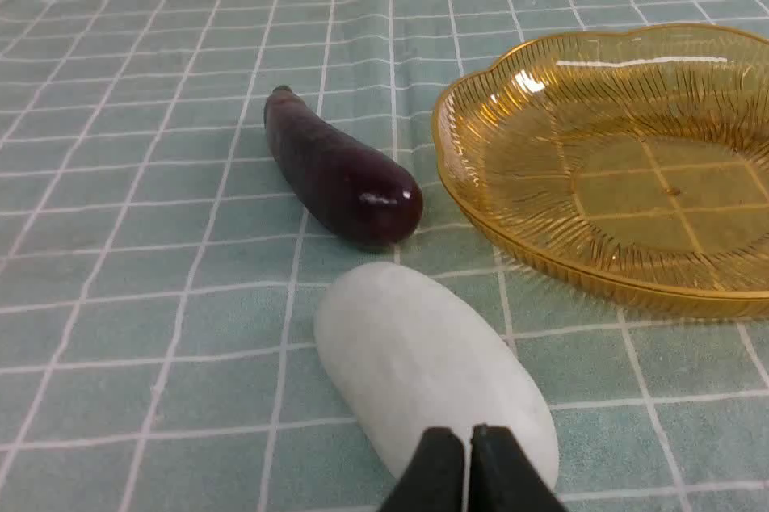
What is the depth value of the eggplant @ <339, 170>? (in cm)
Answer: 32.7 centimetres
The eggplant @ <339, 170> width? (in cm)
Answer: 4.0 centimetres
